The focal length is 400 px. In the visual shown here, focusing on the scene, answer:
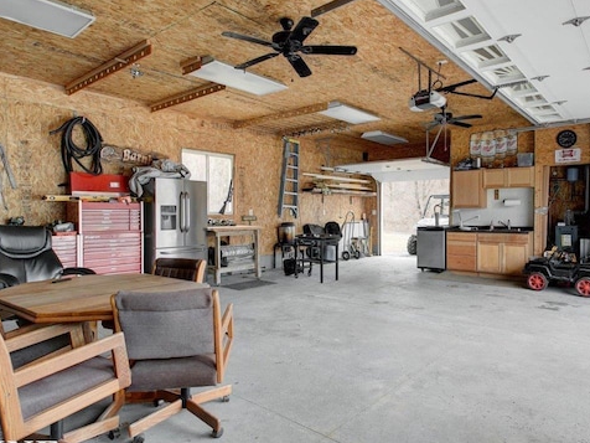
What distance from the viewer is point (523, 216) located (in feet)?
24.7

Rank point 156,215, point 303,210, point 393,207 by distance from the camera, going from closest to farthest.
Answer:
point 156,215 → point 303,210 → point 393,207

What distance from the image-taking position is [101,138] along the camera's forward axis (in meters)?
6.47

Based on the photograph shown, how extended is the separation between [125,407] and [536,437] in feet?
8.15

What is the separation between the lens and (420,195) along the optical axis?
17.5 m

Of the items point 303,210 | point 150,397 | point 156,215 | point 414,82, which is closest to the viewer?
point 150,397

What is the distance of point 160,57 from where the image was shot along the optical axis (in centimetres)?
489

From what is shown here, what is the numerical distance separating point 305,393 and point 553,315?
3602 millimetres

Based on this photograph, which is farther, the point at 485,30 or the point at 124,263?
the point at 124,263

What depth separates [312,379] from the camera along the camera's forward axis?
9.95 feet

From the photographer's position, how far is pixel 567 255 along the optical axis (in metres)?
6.28

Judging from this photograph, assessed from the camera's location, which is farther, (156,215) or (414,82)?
(156,215)

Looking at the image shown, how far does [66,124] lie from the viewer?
612 centimetres

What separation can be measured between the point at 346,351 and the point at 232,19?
326 centimetres

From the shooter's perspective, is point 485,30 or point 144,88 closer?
point 485,30

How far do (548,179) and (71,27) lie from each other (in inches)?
299

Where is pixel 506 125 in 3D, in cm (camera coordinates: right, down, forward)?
(416, -187, 749)

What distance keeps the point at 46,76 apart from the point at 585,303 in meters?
7.95

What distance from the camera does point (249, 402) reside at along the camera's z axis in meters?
2.69

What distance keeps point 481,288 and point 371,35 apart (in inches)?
177

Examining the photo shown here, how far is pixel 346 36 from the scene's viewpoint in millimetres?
4047

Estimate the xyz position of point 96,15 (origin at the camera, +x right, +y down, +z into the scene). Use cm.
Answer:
(-183, -191, 386)

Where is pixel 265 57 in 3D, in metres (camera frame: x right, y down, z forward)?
(-0.27, -1.60, 3.93)
